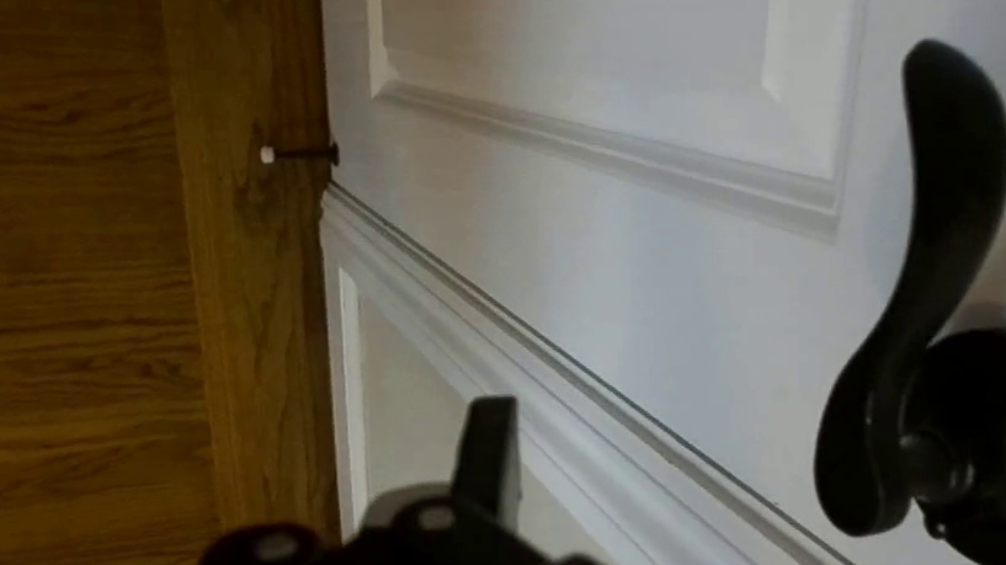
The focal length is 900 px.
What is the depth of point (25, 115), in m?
0.967
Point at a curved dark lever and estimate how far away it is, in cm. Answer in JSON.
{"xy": [961, 144], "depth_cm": 17.9}
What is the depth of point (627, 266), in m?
0.438
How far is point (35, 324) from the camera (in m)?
1.037
